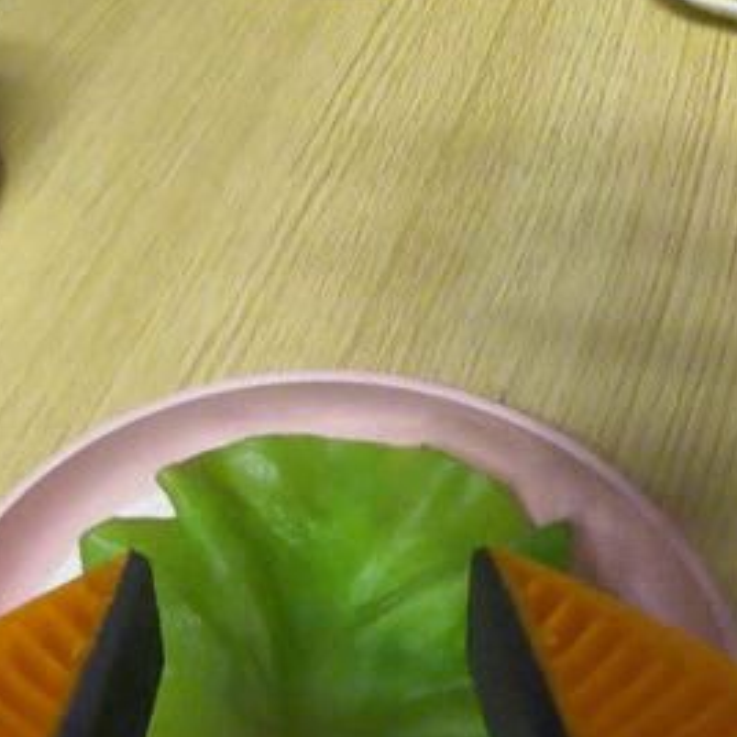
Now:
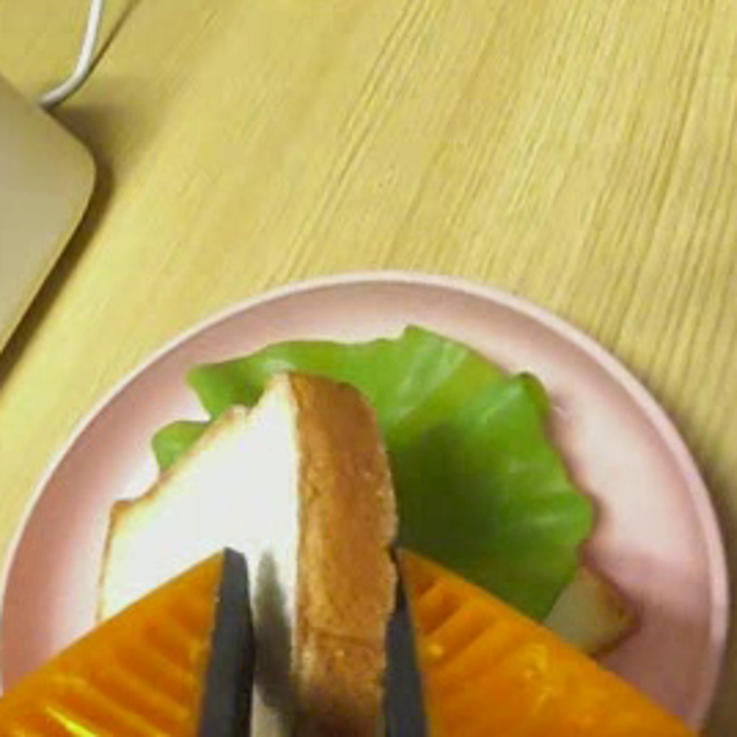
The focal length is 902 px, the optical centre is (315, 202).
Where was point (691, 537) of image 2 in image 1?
hidden
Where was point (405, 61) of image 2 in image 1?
[371, 95]
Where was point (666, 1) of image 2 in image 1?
[669, 88]
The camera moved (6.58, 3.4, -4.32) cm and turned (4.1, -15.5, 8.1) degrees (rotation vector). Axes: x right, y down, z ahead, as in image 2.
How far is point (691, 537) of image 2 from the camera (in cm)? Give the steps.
Same point in image 1: hidden, so can't triangulate
Depth ≈ 16.6 cm
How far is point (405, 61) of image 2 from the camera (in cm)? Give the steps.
Same point in image 1: (371, 95)
Lens distortion: too large to triangulate
Depth ≈ 35.3 cm
